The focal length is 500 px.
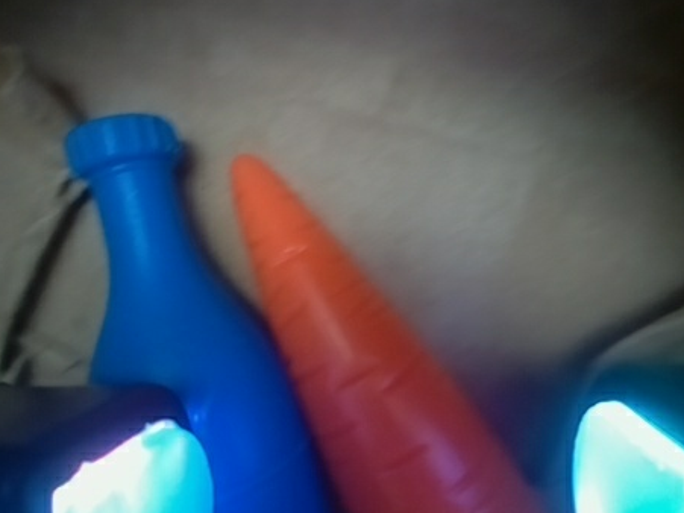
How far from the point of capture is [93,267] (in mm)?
91

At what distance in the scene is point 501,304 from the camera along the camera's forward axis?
0.093 m

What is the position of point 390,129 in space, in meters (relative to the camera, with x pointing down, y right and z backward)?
(-0.023, 0.009, -0.090)

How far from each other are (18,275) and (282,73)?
0.060m

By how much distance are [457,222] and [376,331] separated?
1.12 inches

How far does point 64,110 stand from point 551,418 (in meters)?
0.106

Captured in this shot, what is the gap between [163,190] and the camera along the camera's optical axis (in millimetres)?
79

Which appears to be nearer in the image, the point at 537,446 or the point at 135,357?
the point at 135,357

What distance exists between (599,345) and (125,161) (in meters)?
0.090

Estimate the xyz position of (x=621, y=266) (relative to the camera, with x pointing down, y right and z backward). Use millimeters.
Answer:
(2, 53, -93)

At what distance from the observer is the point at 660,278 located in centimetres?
9.2

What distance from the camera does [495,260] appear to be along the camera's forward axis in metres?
0.093

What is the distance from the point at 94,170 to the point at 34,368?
1.68 inches

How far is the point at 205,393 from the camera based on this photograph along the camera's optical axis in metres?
0.072

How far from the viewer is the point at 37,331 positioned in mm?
92

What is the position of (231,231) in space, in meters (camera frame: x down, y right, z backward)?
(-0.004, -0.019, -0.089)

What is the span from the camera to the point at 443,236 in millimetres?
92

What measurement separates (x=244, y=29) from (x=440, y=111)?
3.8cm

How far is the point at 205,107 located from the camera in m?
0.088
